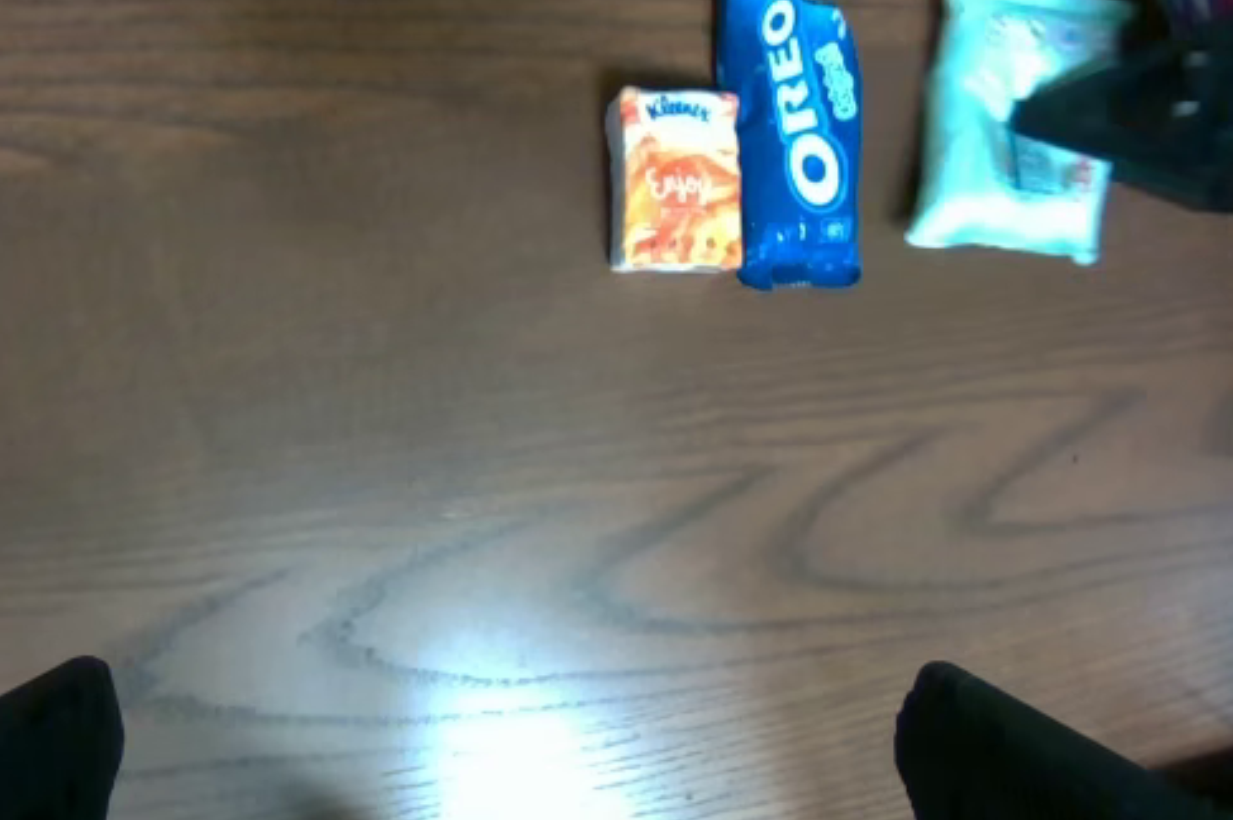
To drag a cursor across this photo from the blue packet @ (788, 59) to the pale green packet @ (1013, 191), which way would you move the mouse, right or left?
right
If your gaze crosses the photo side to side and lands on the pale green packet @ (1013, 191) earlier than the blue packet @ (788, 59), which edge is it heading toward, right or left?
left
